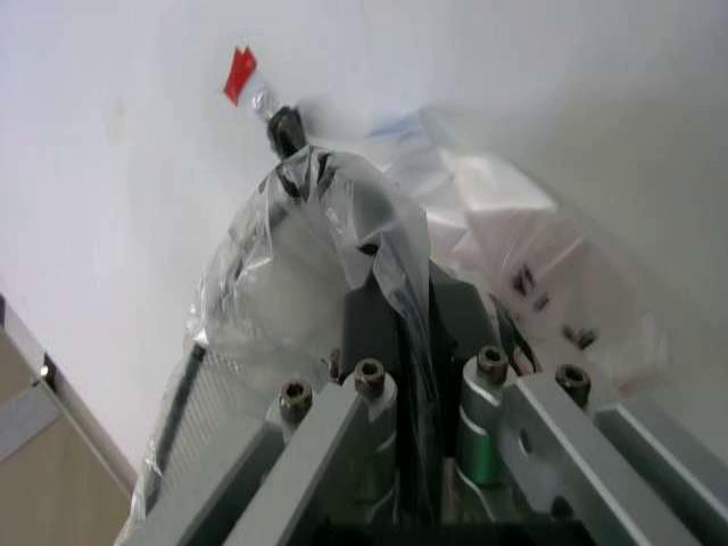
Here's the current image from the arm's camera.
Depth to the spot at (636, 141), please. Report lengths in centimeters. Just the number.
32.0

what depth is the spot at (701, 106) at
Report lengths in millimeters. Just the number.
297

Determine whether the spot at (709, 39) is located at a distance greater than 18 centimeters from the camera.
yes

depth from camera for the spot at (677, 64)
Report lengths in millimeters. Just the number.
297

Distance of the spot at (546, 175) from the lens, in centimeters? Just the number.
35.4

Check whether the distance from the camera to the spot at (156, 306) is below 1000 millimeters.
yes

